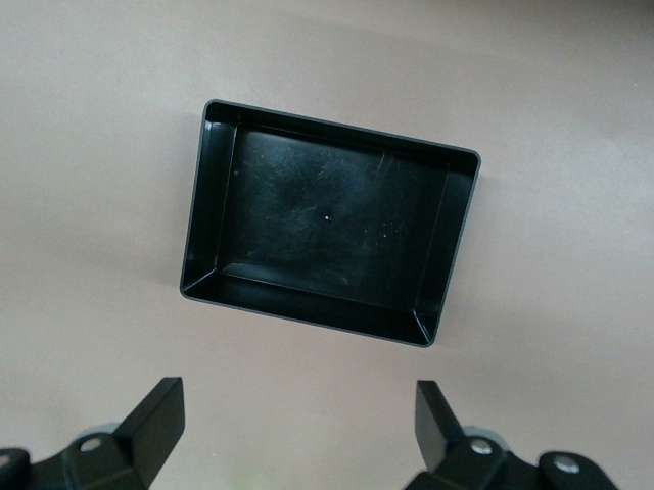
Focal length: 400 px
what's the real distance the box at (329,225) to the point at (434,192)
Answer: approx. 152 millimetres
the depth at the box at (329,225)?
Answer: approx. 560 millimetres
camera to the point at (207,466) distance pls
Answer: approx. 634 millimetres
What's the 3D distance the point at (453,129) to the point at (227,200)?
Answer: approx. 327 millimetres
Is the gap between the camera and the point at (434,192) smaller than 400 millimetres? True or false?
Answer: false
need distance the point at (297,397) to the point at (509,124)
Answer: approx. 497 millimetres
